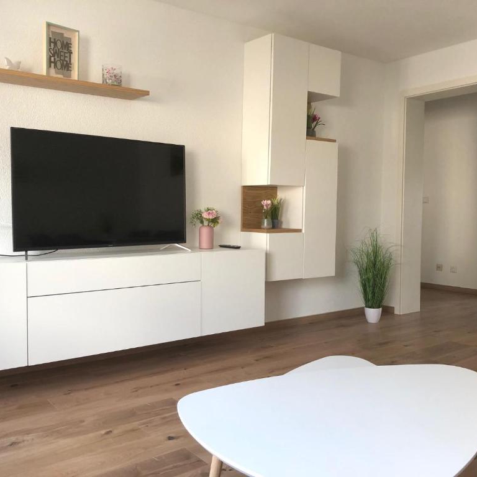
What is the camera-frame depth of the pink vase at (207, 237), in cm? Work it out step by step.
Edge pixels: (206, 225), (206, 249)
Physical size parallel to the image plane ≈ 16.9 cm
Size in pixels = 249 − 225 = 24 px
Focal length ≈ 530 px
Depth = focal length × physical size ÷ size in pixels = 530 × 16.9 ÷ 24 = 373.2 cm
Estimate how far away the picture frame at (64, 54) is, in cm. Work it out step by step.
Edge pixels: (62, 26), (61, 77)
Physical size parallel to the image plane ≈ 30.6 cm
Size in pixels = √((62 − 61)² + (77 − 26)²) = 51 px
Depth = focal length × physical size ÷ size in pixels = 530 × 30.6 ÷ 51 = 318.0 cm
